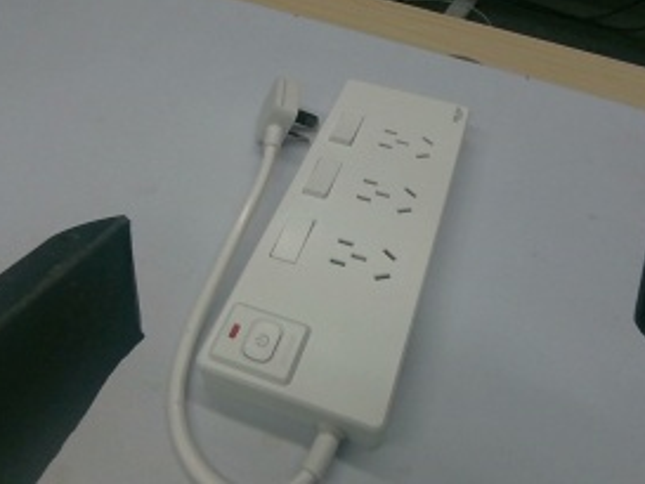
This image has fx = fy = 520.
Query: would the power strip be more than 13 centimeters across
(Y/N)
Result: N
